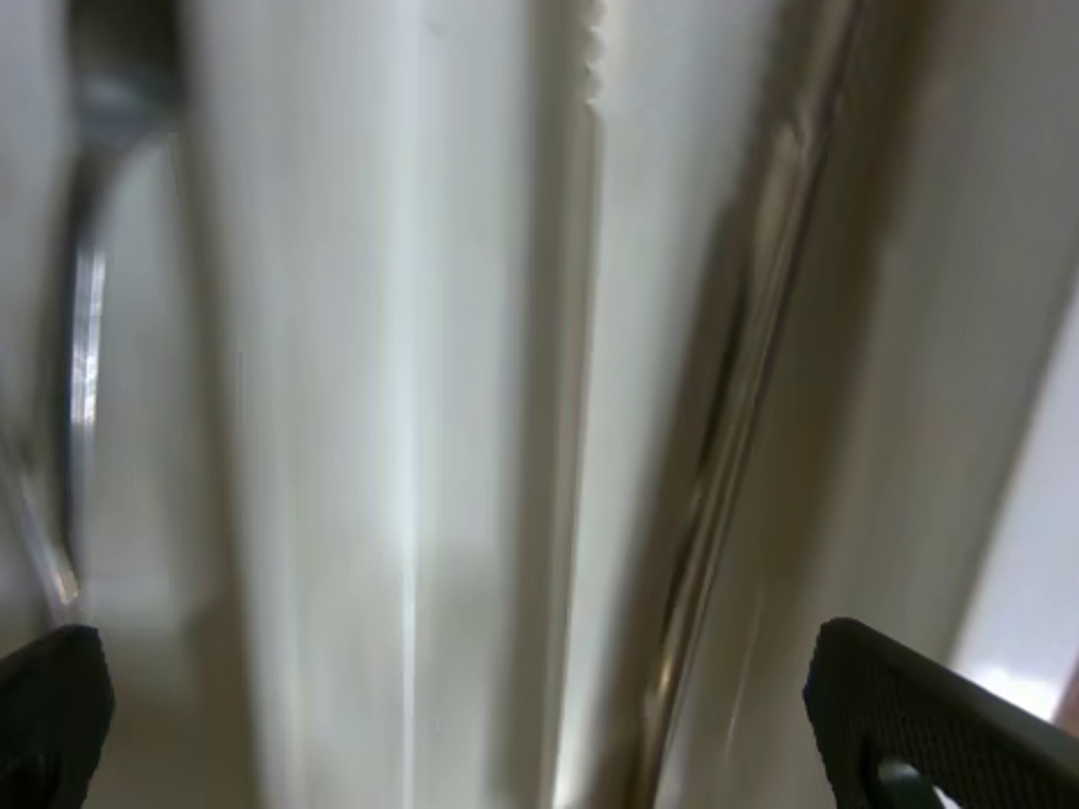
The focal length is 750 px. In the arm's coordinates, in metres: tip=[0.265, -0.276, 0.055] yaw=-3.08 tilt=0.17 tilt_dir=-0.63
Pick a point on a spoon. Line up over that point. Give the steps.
Spoon: at (124, 44)
Where the gripper would land: (499, 469)
Gap right in the image: about -0.065 m
Gap up in the image: about 0.078 m
Image right, in the arm's axes = (cos(yaw), sin(yaw)) = (cos(-3.08), sin(-3.08)) = (-0.998, -0.062)
Image up, in the arm's axes = (-sin(yaw), cos(yaw)) = (0.062, -0.998)
Move = gap right * image right + gap up * image up = -0.065 * (-0.998, -0.062) + 0.078 * (0.062, -0.998) = (0.070, -0.074) m
Target = tip + move = (0.265, -0.276) + (0.070, -0.074) = (0.335, -0.350) m
Distance to move = sqrt(0.070^2 + (-0.074)^2) = 0.102 m
Lined up already (within 0.02 m)? 0.102 >= 0.02, so no
